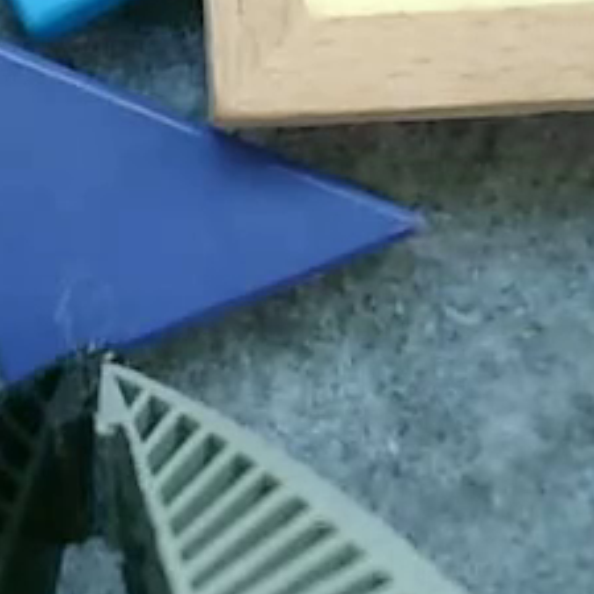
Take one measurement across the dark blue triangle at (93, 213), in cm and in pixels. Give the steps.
Actual size ~ 3.1 cm
Endpoints: (26, 375), (141, 98)
Size in pixels = sqrt((141 - 26)**2 + (375 - 98)**2) = 300 px
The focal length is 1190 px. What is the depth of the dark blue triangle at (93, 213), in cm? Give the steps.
Depth = focal length * actual size / size in pixels = 1190 * 3.1 / 300 = 12.3 cm
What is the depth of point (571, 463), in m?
0.128
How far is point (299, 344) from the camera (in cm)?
13.1
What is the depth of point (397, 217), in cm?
12.3
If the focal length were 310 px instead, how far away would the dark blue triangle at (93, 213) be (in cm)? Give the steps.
Depth = focal length * actual size / size in pixels = 310 * 3.1 / 300 = 3.2 cm
